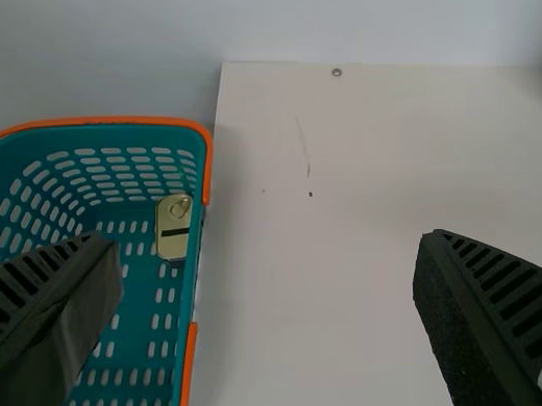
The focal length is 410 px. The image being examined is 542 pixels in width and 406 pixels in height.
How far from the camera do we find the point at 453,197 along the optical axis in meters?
0.49

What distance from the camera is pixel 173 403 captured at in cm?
34.6

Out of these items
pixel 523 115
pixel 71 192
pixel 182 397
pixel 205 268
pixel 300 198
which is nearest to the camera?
pixel 182 397

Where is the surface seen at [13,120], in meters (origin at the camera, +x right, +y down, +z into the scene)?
(-0.443, -0.142, 0.723)

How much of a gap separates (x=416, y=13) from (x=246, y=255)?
1.254 feet

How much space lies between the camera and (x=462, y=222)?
47.6 centimetres

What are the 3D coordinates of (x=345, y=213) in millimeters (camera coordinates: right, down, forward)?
(90, 13, 488)

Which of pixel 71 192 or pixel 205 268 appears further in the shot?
pixel 71 192

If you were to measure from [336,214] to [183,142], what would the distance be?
0.689 ft

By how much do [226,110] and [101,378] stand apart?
396 millimetres

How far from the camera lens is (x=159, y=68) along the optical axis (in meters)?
0.62

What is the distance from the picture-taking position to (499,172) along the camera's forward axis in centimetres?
50.4

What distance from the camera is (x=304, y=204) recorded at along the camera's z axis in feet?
1.63

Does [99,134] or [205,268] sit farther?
[99,134]

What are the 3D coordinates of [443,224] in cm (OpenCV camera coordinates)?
(20.7, 2.6, 47.5)

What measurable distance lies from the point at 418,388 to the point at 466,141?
0.32 metres

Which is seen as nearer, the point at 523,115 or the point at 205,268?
the point at 205,268

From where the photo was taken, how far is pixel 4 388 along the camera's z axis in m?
0.07

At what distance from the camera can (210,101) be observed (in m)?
0.68

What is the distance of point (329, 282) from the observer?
17.75 inches

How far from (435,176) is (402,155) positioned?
0.05m

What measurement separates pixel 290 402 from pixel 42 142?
1.395ft

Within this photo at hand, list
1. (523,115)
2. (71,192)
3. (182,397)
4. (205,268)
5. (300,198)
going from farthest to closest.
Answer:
(71,192)
(523,115)
(300,198)
(205,268)
(182,397)
